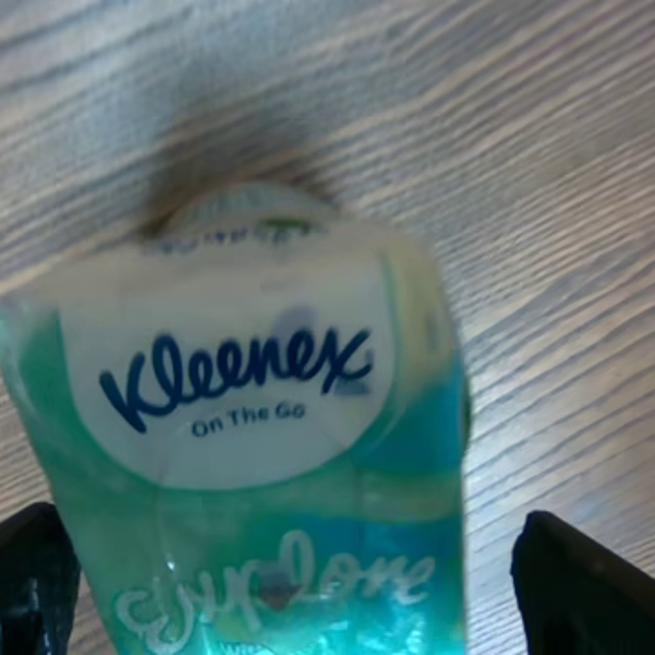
In the image from the wrist camera, what shift lines the gripper up on the soft teal plastic packet at (230,361)?
Correction is 6 mm left and 40 mm up.
Can you tell how far the soft teal plastic packet at (230,361) is from the camera?
Around 65 mm.
